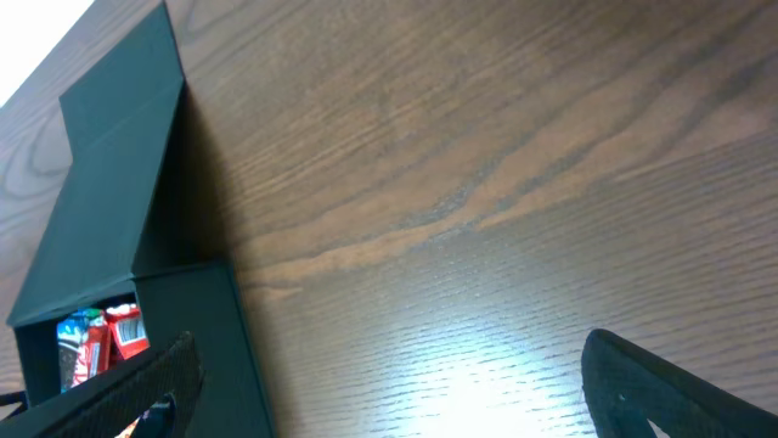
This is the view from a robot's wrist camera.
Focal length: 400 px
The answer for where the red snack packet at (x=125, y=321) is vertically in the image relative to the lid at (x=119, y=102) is down.
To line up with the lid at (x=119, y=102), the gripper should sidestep left.
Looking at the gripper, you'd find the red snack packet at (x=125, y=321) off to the left in this shot.
